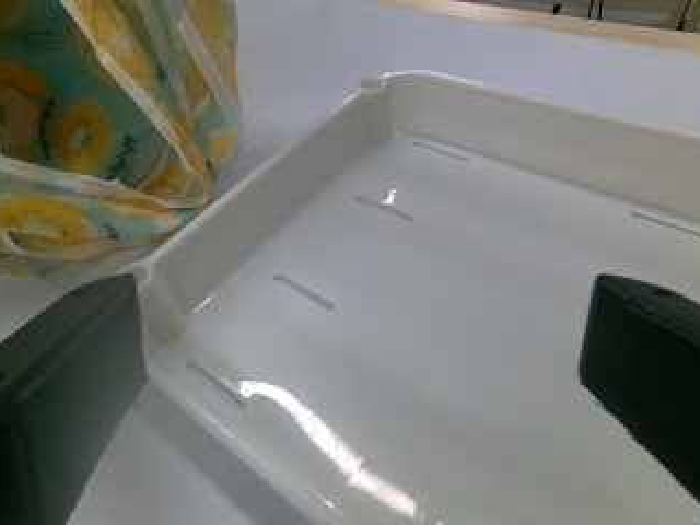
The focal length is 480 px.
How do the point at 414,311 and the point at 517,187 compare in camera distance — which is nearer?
the point at 414,311

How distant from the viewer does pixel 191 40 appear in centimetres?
20.8

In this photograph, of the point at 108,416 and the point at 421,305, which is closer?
the point at 108,416

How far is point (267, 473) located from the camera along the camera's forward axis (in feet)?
0.52

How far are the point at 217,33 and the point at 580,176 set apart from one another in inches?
7.38

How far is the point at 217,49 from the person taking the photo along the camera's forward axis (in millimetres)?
223

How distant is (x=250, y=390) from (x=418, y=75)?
0.18 m

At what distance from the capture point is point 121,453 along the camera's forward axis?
6.73 inches

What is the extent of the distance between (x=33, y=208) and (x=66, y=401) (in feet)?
0.52

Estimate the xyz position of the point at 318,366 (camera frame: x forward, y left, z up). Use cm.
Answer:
(18.7, 1.3, -4.1)

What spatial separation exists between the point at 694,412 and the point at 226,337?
0.536ft

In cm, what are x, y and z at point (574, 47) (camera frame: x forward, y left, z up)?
(33.4, -15.2, 14.7)

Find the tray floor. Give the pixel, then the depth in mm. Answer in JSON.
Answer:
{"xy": [510, 329], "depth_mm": 191}

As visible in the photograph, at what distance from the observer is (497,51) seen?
341 mm

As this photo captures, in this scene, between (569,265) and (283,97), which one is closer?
(569,265)

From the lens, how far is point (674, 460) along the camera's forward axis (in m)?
0.08

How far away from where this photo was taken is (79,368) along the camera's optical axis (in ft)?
0.22

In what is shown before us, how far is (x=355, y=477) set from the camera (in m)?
0.16
